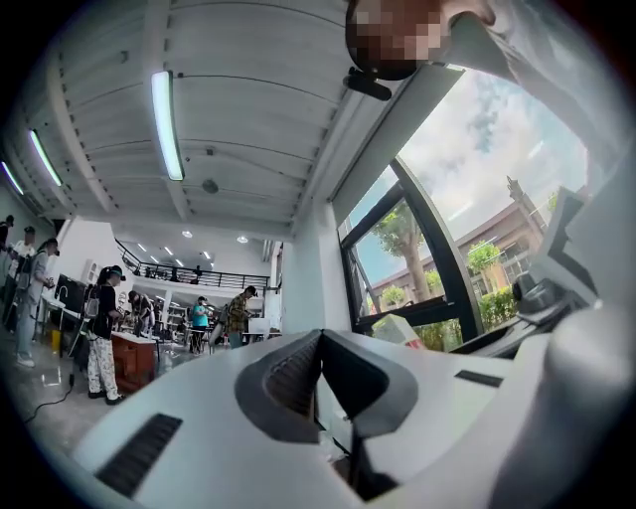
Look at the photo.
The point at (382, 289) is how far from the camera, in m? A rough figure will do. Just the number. 1.15
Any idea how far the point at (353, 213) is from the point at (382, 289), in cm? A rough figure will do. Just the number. 87
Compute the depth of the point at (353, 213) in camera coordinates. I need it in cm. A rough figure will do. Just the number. 159
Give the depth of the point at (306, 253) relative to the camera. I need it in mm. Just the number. 1919
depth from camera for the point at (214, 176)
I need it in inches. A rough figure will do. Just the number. 65
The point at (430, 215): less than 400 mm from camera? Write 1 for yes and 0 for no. 0
